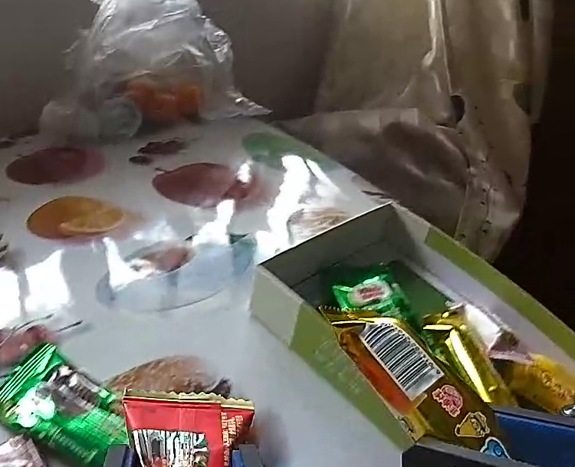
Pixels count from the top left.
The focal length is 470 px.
[request] Is the point at (551, 394) less than 5 inches away from where the picture was taken? (Y/N)
[reply] N
[request] Compute the depth of the point at (459, 356) in camera coordinates. Tell me briefly.
[reply] That's 10.5 inches.
[request] Please report the distance between the lens and the point at (435, 340). Tell me briefly.
[reply] 11.0 inches from the camera.
[request] Work out how far the point at (400, 259) is from the camera's viewpoint. Tell me briefly.
[reply] It's 14.2 inches away.
[request] Does the camera see the point at (25, 70) from a shorter distance than the point at (245, 414)? (Y/N)
[reply] N
[request] Give me the depth of the point at (58, 11). Tell me briefly.
[reply] 18.9 inches, roughly.
